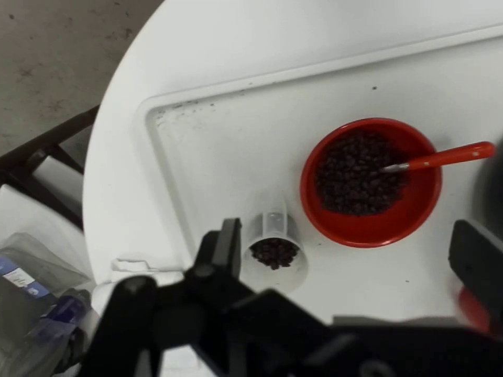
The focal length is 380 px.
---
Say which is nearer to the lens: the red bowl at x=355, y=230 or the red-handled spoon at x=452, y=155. red-handled spoon
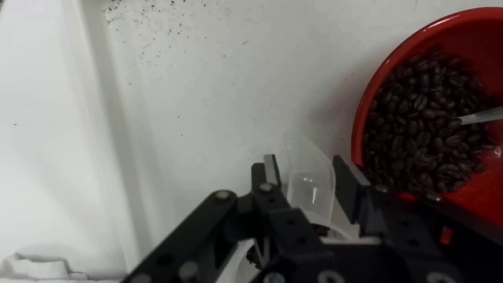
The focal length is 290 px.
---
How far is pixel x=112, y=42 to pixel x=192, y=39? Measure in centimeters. 6.2
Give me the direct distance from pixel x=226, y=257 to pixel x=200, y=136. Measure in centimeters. 13.7
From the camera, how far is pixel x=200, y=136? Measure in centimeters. 24.1
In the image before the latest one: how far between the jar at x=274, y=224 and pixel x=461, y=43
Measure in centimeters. 30.0
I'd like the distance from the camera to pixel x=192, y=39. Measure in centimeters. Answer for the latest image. 22.4
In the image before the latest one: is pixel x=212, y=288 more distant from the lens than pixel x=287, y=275 No
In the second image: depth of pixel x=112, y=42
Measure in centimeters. 22.2
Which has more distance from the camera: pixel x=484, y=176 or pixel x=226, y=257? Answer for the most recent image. pixel x=484, y=176
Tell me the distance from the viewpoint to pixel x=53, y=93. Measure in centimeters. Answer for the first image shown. 126.6
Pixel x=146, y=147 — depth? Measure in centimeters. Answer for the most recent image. 24.1
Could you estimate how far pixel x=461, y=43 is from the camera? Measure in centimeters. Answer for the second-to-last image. 42.7
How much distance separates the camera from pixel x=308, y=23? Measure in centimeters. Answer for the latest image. 22.5
